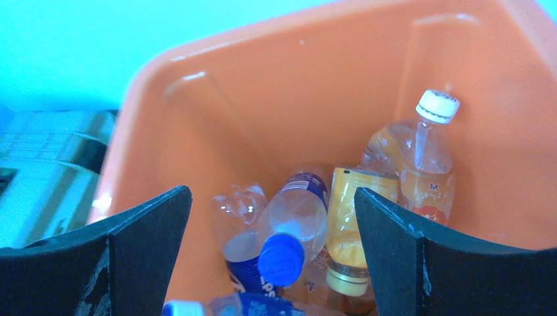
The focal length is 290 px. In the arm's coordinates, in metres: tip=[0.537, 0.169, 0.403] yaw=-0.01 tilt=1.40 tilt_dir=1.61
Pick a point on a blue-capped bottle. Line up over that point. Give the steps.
Blue-capped bottle: pixel (295, 217)
Where the gripper would land: (306, 233)
Offset right in the image ≈ -0.008 m
Offset up in the image ≈ 0.014 m
Image right, in the arm's axes = (cos(yaw), sin(yaw)) = (cos(-0.01), sin(-0.01)) = (1.000, -0.010)
Image up, in the arm's axes = (-sin(yaw), cos(yaw)) = (0.010, 1.000)
Move = offset right × image right + offset up × image up = -0.008 × (1.000, -0.010) + 0.014 × (0.010, 1.000) = (-0.008, 0.014) m
Target = tip + move = (0.537, 0.169) + (-0.008, 0.014) = (0.529, 0.183) m
Distance to move = √((-0.008)² + 0.014²) = 0.016 m
Already lined up (within 0.02 m)? 0.016 < 0.02, so yes
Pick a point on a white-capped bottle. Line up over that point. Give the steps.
White-capped bottle: pixel (420, 158)
Where the gripper would land: (306, 233)
Offset right in the image ≈ 0.099 m
Offset up in the image ≈ 0.064 m
Image right, in the arm's axes = (cos(yaw), sin(yaw)) = (cos(-0.01), sin(-0.01)) = (1.000, -0.010)
Image up, in the arm's axes = (-sin(yaw), cos(yaw)) = (0.010, 1.000)
Move = offset right × image right + offset up × image up = 0.099 × (1.000, -0.010) + 0.064 × (0.010, 1.000) = (0.100, 0.063) m
Target = tip + move = (0.537, 0.169) + (0.100, 0.063) = (0.637, 0.232) m
Distance to move = √(0.100² + 0.063²) = 0.118 m
Already lined up (within 0.02 m)? 0.118 ≥ 0.02, so no
